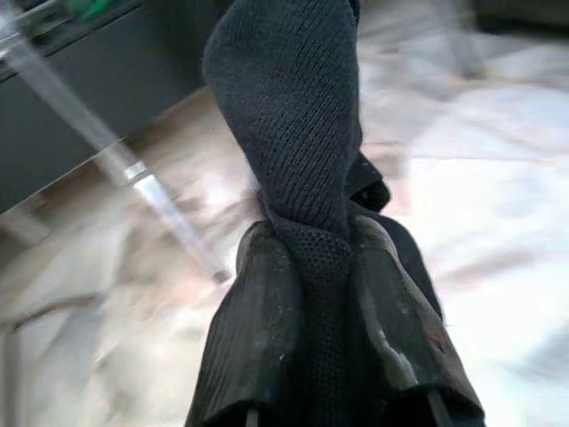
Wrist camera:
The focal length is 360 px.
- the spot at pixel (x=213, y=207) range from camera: 45.6 inches
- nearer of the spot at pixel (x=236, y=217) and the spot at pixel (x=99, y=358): The spot at pixel (x=99, y=358)
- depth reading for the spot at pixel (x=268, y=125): 3.1 inches
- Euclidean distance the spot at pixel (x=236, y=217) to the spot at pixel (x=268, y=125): 40.7 inches
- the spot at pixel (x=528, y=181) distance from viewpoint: 35.0 inches
